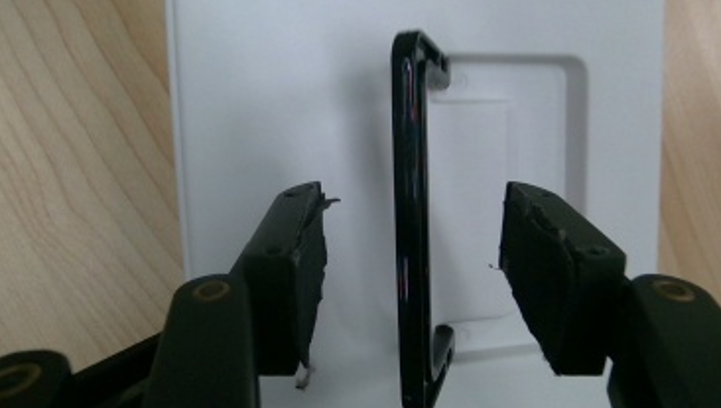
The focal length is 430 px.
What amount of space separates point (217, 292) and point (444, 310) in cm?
10.5

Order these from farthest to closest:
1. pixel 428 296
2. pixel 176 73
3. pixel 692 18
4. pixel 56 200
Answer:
pixel 692 18 > pixel 56 200 > pixel 176 73 > pixel 428 296

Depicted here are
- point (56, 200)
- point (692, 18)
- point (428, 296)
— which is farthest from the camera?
point (692, 18)

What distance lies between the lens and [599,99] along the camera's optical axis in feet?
0.502

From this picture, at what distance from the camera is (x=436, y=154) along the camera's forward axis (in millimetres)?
150

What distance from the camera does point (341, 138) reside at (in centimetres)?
14.3

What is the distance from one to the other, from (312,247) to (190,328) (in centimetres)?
3.0

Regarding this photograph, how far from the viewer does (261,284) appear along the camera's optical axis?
0.073m

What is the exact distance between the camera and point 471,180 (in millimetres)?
154

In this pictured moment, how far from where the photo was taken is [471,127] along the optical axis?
0.497ft

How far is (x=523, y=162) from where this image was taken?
157 mm

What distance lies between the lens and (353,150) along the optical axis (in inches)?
5.69

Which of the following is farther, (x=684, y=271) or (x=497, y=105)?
(x=684, y=271)

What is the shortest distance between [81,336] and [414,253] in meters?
0.137

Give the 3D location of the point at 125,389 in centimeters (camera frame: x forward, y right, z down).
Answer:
(6.7, -3.6, 2.8)

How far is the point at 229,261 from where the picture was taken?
0.470ft

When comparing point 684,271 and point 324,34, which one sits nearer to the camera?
point 324,34

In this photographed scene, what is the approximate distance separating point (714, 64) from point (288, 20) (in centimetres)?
19.1

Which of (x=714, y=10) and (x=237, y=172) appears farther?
(x=714, y=10)

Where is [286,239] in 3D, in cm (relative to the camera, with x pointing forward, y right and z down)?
(7.8, -1.3, 0.6)

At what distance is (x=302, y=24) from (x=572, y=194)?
116mm

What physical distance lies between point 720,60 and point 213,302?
0.773 ft

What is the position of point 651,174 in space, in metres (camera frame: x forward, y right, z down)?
(0.159, 0.112, -0.011)
